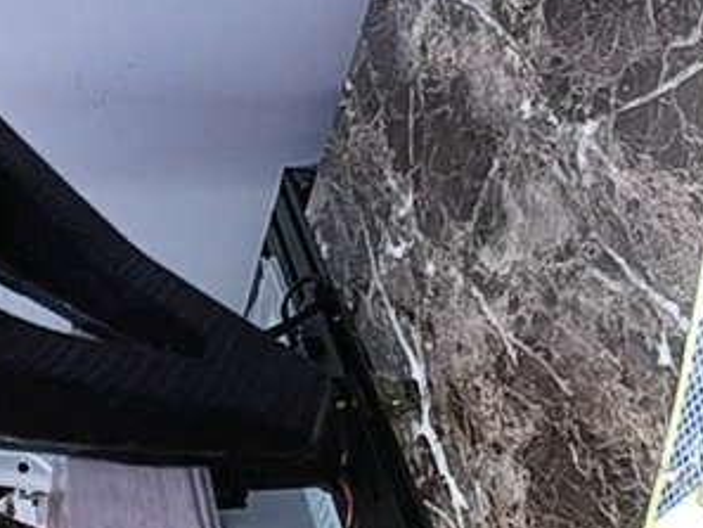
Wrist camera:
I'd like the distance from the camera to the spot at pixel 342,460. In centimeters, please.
46.4 cm

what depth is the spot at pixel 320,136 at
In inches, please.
23.5 in

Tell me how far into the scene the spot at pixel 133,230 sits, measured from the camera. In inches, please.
24.2 in

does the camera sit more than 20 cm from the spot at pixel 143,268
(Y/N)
N

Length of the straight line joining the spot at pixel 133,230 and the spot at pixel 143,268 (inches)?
20.9 in

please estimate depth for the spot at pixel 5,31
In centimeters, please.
47.8 cm

